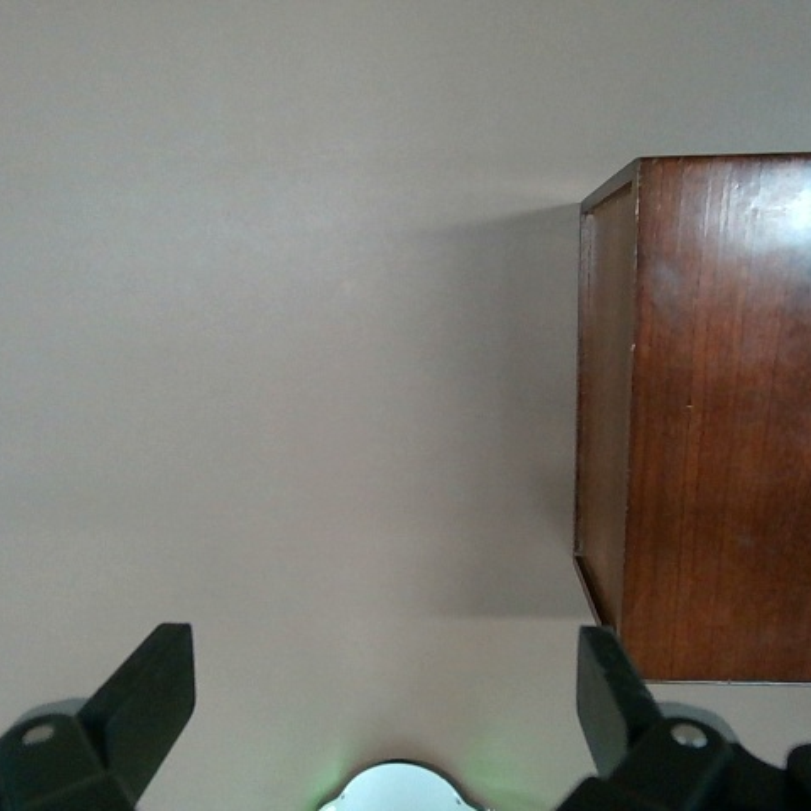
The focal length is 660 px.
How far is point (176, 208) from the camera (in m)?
0.615
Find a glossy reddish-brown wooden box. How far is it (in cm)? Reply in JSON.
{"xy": [767, 490], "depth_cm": 41.3}
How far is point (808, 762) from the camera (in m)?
0.097
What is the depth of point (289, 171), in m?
0.602
